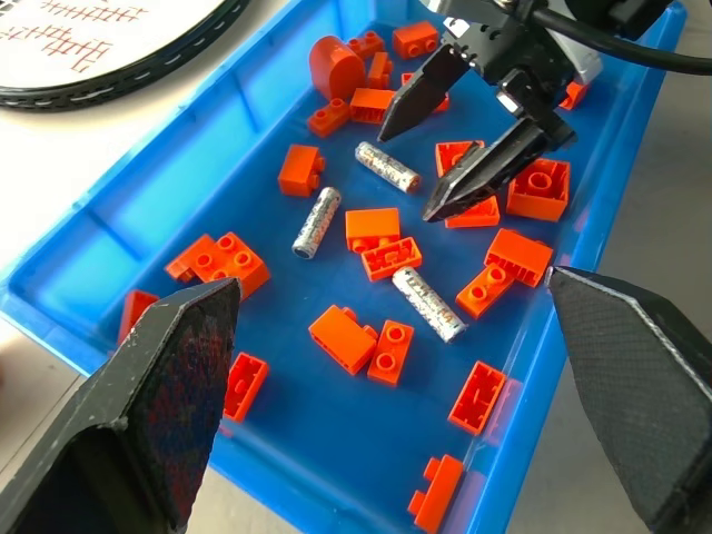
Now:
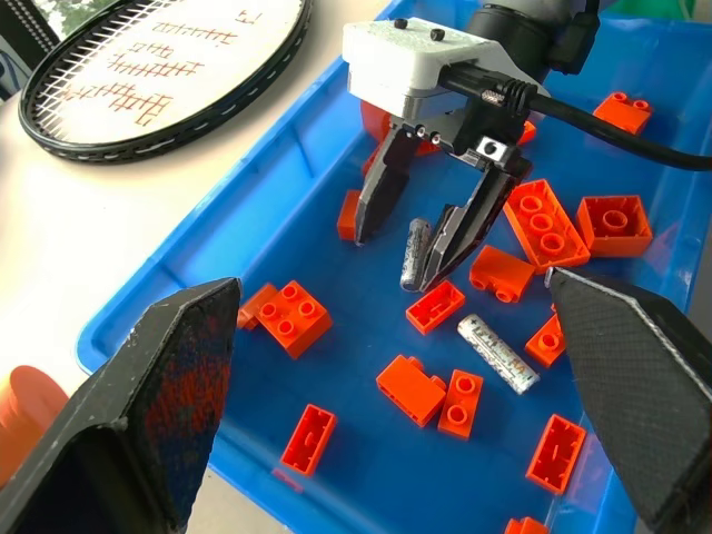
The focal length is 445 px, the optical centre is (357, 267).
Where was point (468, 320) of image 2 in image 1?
[403, 271]
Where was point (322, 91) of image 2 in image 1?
[266, 41]
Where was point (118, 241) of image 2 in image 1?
[50, 192]
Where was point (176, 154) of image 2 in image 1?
[114, 104]
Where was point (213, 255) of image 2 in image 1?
[146, 203]
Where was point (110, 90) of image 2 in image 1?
[43, 33]
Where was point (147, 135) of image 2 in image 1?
[83, 81]
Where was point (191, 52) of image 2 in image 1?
out of view
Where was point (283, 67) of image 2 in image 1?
[232, 18]
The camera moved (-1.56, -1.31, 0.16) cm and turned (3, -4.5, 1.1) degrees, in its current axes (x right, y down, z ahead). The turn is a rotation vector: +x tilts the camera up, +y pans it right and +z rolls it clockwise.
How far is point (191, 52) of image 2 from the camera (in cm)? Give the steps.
Same point in image 1: out of view, so can't triangulate
Depth ≈ 44.2 cm
